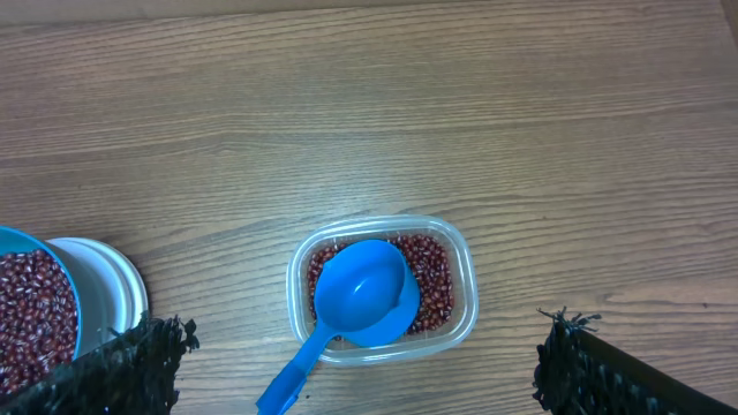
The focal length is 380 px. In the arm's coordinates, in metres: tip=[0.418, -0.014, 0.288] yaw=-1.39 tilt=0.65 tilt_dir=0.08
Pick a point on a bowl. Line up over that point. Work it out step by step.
Bowl: pixel (352, 231)
Going straight down, the gripper lands at: (346, 306)
Offset right in the image ≈ 0.005 m
Offset up in the image ≈ 0.062 m
Image right, in the arm's axes = (cos(yaw), sin(yaw)) = (cos(-1.39), sin(-1.39)) = (0.180, -0.984)
Image up, in the arm's axes = (-sin(yaw), cos(yaw)) = (0.984, 0.180)
Move = offset right · image right + offset up · image up = 0.005 · (0.180, -0.984) + 0.062 · (0.984, 0.180) = (0.062, 0.006) m
Target = tip + move = (0.418, -0.014) + (0.062, 0.006) = (0.480, -0.008) m
Length of the move = √(0.062² + 0.006²) = 0.062 m
Already lined up (within 0.02 m)? 0.062 ≥ 0.02, so no
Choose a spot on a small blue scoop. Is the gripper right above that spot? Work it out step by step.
Small blue scoop: pixel (367, 293)
Going straight down, the gripper lands at: (346, 306)
Offset right in the image ≈ 0.015 m
Offset up in the image ≈ 0.009 m
Image right, in the arm's axes = (cos(yaw), sin(yaw)) = (cos(-1.39), sin(-1.39)) = (0.180, -0.984)
Image up, in the arm's axes = (-sin(yaw), cos(yaw)) = (0.984, 0.180)
Move = offset right · image right + offset up · image up = 0.015 · (0.180, -0.984) + 0.009 · (0.984, 0.180) = (0.012, -0.013) m
Target = tip + move = (0.418, -0.014) + (0.012, -0.013) = (0.430, -0.027) m
Length of the move = √(0.012² + (-0.013)²) = 0.018 m
Lined up (within 0.02 m)? 0.018 < 0.02, so yes
